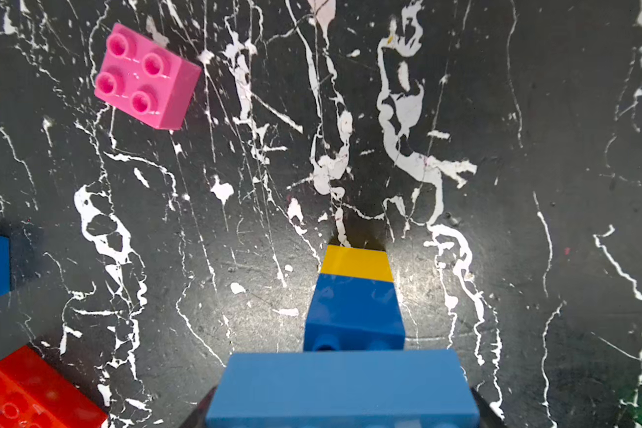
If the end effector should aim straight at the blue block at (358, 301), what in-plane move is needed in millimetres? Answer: 3 mm to the right and 4 mm up.
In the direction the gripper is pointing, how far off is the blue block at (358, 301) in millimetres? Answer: Approx. 36 mm.
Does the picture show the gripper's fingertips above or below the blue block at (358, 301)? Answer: Below.
